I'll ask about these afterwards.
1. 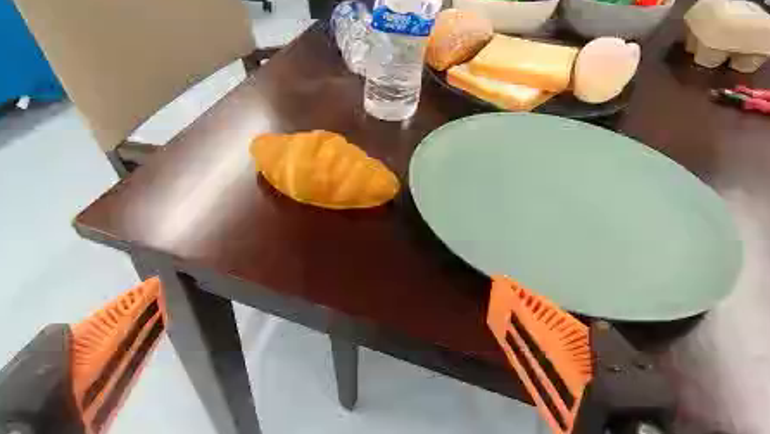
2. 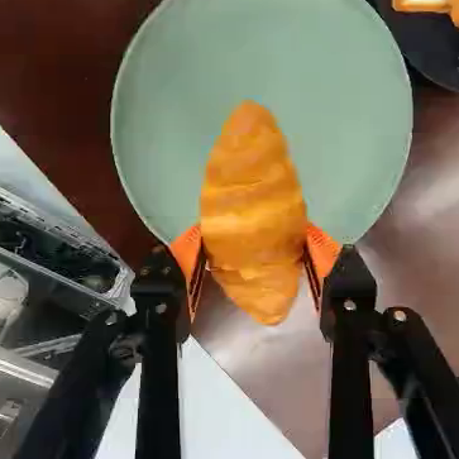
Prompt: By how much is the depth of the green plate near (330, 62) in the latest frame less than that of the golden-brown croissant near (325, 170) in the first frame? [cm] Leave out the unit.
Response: 8.6

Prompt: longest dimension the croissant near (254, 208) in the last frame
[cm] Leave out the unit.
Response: 11.6

